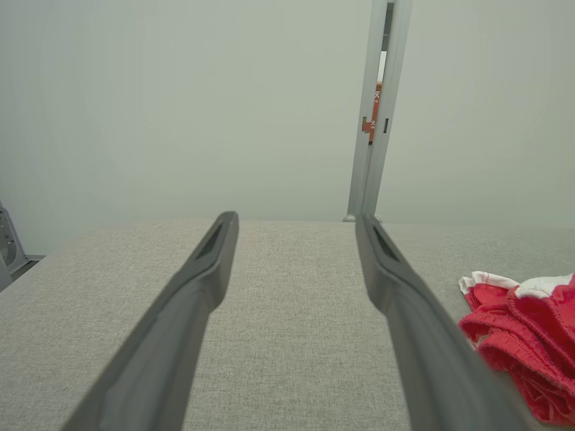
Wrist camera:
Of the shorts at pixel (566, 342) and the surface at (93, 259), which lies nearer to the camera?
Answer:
shorts at pixel (566, 342)
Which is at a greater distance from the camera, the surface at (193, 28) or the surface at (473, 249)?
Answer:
surface at (193, 28)
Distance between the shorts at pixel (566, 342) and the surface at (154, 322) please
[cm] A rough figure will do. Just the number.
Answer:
28
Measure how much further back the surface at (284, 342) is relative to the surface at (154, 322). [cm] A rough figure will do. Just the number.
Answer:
20
